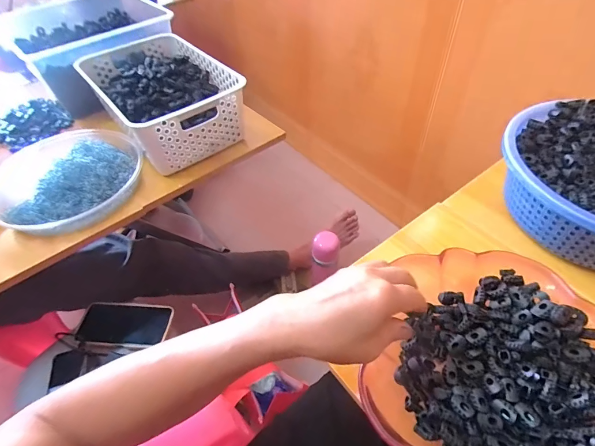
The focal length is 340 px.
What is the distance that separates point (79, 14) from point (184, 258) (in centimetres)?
61.6

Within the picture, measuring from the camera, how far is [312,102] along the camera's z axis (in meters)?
1.114

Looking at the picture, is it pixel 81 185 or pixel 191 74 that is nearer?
pixel 81 185

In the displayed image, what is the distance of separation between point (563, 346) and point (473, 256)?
4.62 inches

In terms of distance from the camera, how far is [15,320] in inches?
24.57

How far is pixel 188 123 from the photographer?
1.921 ft

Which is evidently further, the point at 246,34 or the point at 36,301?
the point at 246,34

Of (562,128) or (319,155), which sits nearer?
(562,128)

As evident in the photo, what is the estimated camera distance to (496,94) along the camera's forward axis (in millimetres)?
671

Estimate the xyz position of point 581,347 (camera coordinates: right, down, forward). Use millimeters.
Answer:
(272, 119, 329)

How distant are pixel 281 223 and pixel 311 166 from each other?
251mm

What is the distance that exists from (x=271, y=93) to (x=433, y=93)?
2.092 ft

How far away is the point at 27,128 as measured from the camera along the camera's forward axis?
2.198ft

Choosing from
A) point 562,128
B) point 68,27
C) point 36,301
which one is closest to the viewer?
point 562,128

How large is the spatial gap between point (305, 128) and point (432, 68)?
21.49 inches

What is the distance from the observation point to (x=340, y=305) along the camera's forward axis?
9.89 inches

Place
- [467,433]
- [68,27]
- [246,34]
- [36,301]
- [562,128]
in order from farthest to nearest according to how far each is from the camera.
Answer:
[246,34] > [68,27] > [36,301] > [562,128] > [467,433]

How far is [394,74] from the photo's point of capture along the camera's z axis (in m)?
0.847

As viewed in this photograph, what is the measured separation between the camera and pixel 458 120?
0.772 metres

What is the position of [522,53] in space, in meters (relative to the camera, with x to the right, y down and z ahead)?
(0.393, -0.296, 0.600)

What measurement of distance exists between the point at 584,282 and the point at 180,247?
724mm

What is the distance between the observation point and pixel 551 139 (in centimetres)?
47.2

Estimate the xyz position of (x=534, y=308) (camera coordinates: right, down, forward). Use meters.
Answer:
(0.246, 0.089, 0.356)
